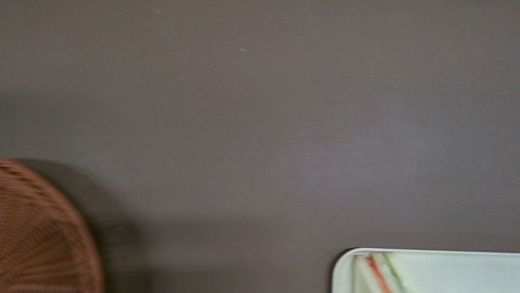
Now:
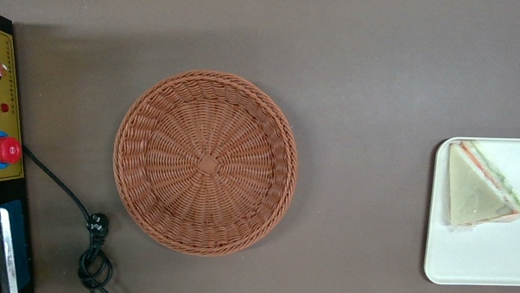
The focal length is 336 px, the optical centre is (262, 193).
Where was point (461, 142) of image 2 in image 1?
[370, 254]
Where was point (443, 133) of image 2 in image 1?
[345, 239]
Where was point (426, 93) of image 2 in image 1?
[316, 182]
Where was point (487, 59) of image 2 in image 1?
[401, 135]
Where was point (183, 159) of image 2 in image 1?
out of view
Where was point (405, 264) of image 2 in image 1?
out of view
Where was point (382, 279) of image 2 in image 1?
out of view
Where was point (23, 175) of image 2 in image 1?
out of view
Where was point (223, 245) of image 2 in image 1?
out of view
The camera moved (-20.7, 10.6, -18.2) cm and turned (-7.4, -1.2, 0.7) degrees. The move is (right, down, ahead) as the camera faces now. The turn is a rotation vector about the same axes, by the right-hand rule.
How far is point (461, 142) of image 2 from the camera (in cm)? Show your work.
In image 1: (370, 254)
Lens distortion: small
With the camera's turn undone = (370, 254) rotated by (7.4, 1.2, -0.7) degrees = (377, 209)
Disparity in x = 377 − 461 = -84 px
Pixels from centre = 377 − 262 = 115 px
Depth = (focal length × move right − pixels from centre × move ahead) ÷ disparity = (336 × (-20.7) − 115 × (-18.2)) ÷ (-84) = (-6955.2 − (-2093)) ÷ (-84) = -4862.2 ÷ (-84) = 57.9 cm
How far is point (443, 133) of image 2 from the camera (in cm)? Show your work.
In image 1: (345, 239)
Lens distortion: small
With the camera's turn undone = (345, 239) rotated by (7.4, 1.2, -0.7) degrees = (352, 194)
Disparity in x = 352 − 443 = -91 px
Pixels from centre = 352 − 262 = 90 px
Depth = (focal length × move right − pixels from centre × move ahead) ÷ disparity = (336 × (-20.7) − 90 × (-18.2)) ÷ (-91) = (-6955.2 − (-1638)) ÷ (-91) = -5317.2 ÷ (-91) = 58.4 cm
